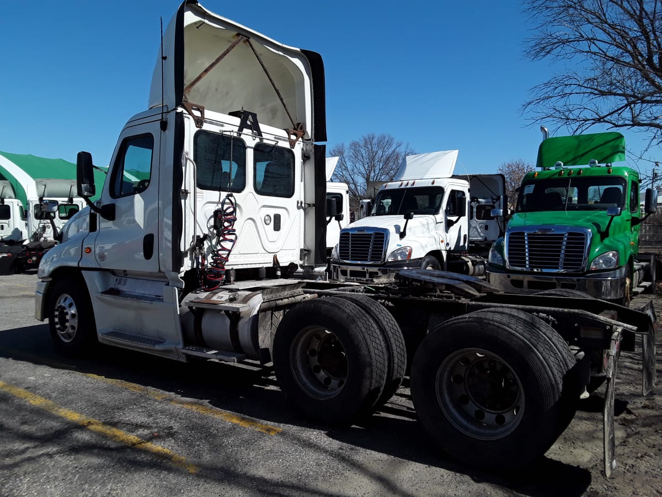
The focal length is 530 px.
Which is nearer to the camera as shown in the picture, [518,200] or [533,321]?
[533,321]

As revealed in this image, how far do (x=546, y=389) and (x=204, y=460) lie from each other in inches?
99.8

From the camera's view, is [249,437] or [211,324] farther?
[211,324]

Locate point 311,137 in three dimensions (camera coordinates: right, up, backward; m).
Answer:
(-0.26, 1.51, -7.17)

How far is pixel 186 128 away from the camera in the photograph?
18.6 ft

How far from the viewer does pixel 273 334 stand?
557 cm

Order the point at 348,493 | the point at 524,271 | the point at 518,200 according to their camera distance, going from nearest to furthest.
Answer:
the point at 348,493, the point at 524,271, the point at 518,200

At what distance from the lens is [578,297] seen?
503 cm

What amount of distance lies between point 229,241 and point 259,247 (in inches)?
22.3

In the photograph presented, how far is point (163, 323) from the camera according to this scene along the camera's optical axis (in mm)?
5836

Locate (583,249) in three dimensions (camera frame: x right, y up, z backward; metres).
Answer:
(3.96, -0.01, -8.23)

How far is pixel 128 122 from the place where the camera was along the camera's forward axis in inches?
247

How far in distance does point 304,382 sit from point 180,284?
6.05ft

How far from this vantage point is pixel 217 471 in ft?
12.6

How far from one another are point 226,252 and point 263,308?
1053mm

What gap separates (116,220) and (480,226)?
11.8 m

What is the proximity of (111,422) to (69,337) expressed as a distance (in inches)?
105

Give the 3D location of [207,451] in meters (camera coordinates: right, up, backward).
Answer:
(-0.98, -1.61, -4.16)

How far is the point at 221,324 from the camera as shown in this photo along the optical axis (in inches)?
216

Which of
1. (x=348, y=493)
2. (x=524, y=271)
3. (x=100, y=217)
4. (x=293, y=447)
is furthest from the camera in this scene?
(x=524, y=271)

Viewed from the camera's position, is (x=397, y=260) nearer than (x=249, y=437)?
No

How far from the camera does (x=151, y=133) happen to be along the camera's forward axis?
5.94 meters

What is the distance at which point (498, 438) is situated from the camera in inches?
146
